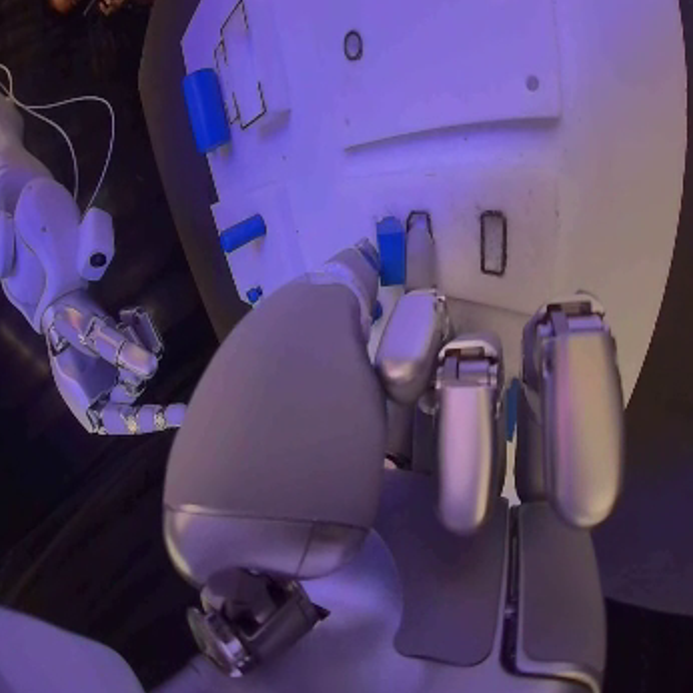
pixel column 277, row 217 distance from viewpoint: 20.3 centimetres.
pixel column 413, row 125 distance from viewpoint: 10.2 centimetres.
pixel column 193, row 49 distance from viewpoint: 18.8 centimetres.
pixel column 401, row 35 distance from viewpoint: 8.3 centimetres.
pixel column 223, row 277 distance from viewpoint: 40.4 centimetres.
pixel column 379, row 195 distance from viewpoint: 13.5 centimetres.
